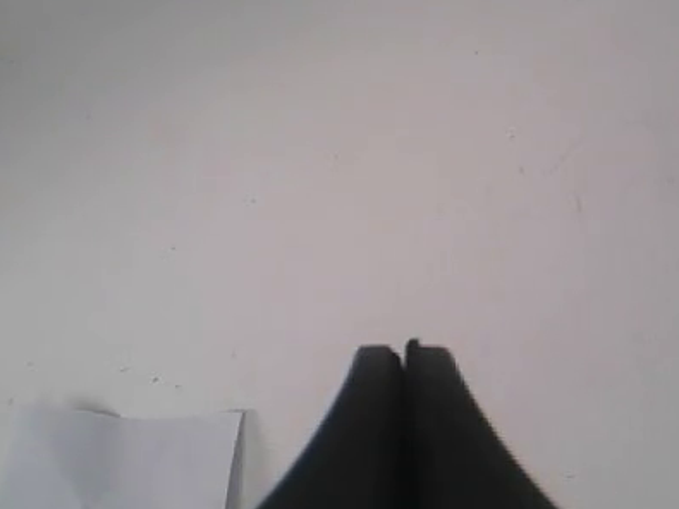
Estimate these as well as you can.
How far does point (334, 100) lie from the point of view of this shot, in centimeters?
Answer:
45.9 cm
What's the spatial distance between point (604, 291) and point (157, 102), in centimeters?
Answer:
26.5 cm
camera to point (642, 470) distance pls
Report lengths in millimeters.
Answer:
369 mm
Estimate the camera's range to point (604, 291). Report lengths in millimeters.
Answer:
396 mm
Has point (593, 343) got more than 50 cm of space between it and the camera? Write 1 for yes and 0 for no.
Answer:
0
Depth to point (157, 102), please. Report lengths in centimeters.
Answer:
48.2 cm
